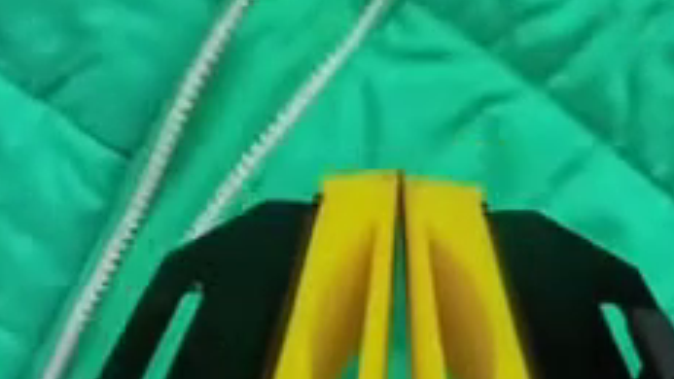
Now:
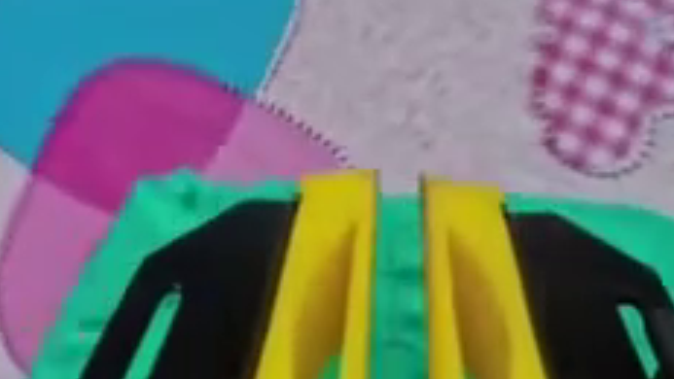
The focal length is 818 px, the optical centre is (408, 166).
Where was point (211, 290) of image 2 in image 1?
on the gripper
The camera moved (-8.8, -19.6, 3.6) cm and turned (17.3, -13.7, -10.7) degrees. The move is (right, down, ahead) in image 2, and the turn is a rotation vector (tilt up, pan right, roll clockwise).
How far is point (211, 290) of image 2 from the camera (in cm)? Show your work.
In image 1: it moves with the camera, so can't triangulate
Depth ≈ 9.2 cm
